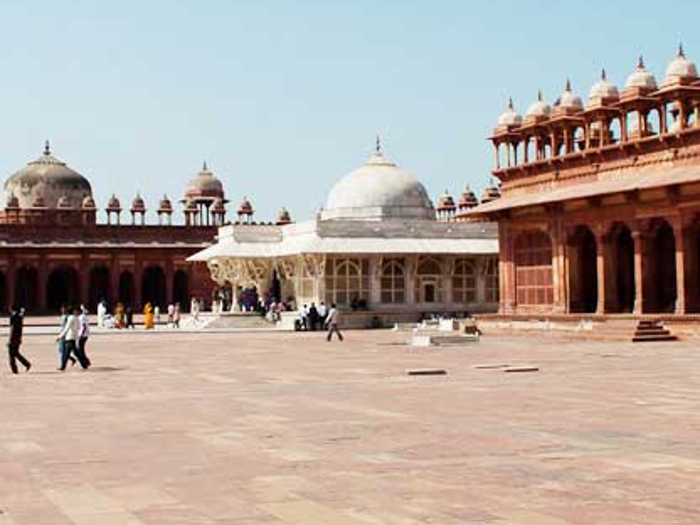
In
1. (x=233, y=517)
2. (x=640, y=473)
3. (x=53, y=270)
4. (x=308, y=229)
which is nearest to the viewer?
(x=233, y=517)

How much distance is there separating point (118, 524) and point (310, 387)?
31.9 feet

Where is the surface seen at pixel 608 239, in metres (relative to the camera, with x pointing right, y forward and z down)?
(7.36, 35.77, -0.65)

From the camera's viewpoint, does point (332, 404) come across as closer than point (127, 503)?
No

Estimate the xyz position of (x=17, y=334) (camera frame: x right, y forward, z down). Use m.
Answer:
(-5.25, 19.91, 1.13)

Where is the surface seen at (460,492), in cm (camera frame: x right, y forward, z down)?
(68, 778, 141)

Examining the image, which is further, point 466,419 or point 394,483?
point 466,419

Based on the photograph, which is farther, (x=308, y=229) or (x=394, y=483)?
(x=308, y=229)

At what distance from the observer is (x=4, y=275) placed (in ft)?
220

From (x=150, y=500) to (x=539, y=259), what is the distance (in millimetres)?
33107

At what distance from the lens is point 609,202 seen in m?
35.1

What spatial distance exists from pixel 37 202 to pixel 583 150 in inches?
1610

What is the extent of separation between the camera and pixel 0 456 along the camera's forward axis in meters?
9.68

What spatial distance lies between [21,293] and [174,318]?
820 inches

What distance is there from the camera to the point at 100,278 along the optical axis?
225 feet

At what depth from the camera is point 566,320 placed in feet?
115

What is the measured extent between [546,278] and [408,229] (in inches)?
390

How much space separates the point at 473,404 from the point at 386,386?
322 centimetres

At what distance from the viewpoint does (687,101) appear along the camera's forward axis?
112 feet

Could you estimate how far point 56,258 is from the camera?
66.1 m

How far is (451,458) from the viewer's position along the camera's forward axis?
9.33m

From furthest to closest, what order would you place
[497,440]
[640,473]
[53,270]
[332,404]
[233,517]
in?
1. [53,270]
2. [332,404]
3. [497,440]
4. [640,473]
5. [233,517]

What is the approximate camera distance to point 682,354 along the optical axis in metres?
24.1
